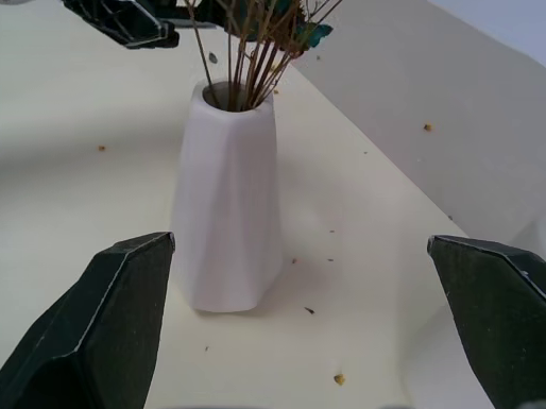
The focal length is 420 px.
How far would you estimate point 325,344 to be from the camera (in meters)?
0.278

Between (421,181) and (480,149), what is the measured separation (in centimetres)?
11.2

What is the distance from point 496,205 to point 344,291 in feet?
0.672

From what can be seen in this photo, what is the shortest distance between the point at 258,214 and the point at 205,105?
68 millimetres

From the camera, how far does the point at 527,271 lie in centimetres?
7.2

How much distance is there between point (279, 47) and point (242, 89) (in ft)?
0.096

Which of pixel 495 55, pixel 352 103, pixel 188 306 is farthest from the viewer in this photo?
pixel 495 55

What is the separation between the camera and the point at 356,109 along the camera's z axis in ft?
1.644

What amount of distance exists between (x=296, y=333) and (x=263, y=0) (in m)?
0.202

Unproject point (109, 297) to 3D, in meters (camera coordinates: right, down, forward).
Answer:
(-0.026, 0.015, 0.066)

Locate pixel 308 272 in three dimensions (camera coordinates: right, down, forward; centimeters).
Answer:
(2.7, 5.1, 31.8)

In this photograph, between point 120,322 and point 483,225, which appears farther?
point 483,225

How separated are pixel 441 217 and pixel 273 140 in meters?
0.233

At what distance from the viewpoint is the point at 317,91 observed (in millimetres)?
520

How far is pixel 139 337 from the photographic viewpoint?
77 mm

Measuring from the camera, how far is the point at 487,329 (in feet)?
0.264

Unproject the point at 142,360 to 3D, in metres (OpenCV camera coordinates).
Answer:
(-0.025, 0.030, 0.079)

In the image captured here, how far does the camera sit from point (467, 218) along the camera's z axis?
0.392m

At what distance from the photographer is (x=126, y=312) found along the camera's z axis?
7.1 centimetres

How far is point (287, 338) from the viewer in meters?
0.277

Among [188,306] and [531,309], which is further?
[188,306]

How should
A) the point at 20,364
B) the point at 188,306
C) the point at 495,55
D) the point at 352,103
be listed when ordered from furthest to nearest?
the point at 495,55 > the point at 352,103 > the point at 188,306 > the point at 20,364

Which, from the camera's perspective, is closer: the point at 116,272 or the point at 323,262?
the point at 116,272
